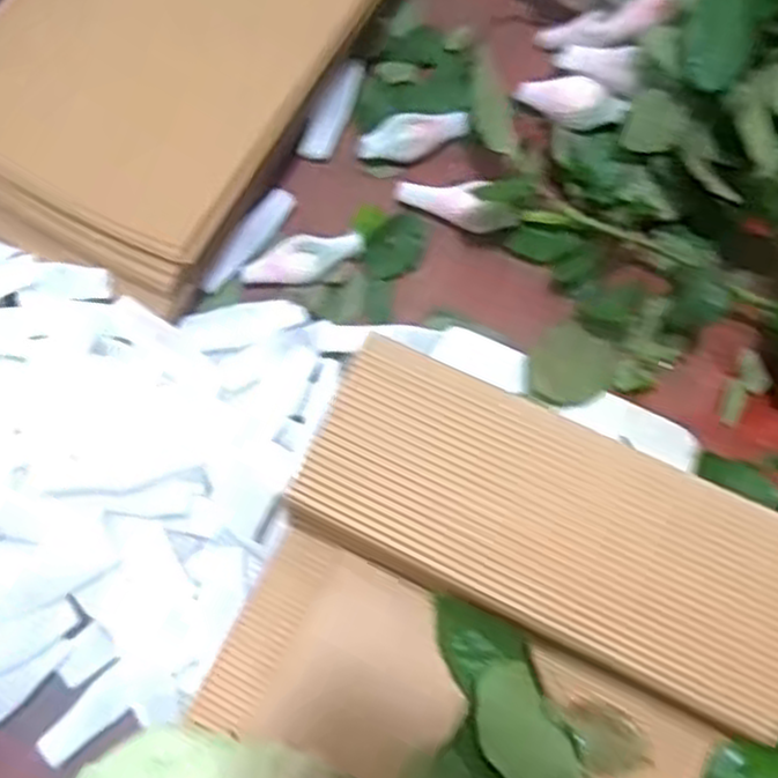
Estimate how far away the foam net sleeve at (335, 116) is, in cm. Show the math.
Edges: (357, 60), (309, 160)
Actual span: about 8.2 cm
Apparent span = sqrt((357 - 309)^2 + (160 - 60)^2) = 111 px
Focal length: about 870 px
Distance from the camera = focal length * actual span / apparent span = 870 * 8.2 / 111 = 64.3 cm
